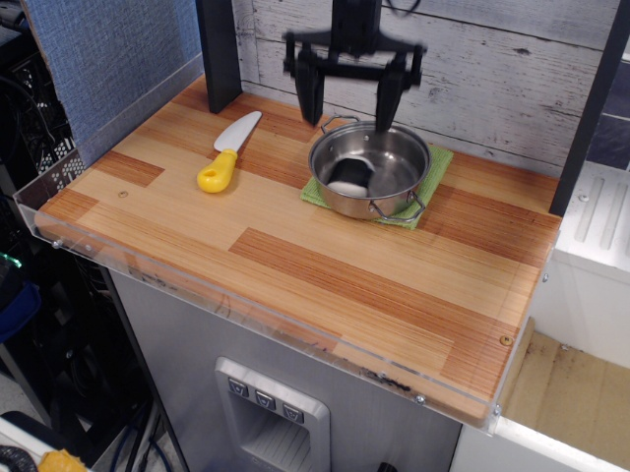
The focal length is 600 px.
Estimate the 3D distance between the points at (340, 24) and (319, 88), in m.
0.064
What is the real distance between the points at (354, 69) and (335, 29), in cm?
3.4
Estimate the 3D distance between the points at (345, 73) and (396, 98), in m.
0.042
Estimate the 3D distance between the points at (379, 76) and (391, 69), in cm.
1.1
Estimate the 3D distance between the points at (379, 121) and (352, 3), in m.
0.087
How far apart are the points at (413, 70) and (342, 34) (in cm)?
5.7
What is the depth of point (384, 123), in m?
0.443
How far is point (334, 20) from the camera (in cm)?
40.3
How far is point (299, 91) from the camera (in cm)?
44.0
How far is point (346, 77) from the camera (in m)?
0.435
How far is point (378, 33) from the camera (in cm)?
43.2
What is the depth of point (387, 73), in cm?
42.5
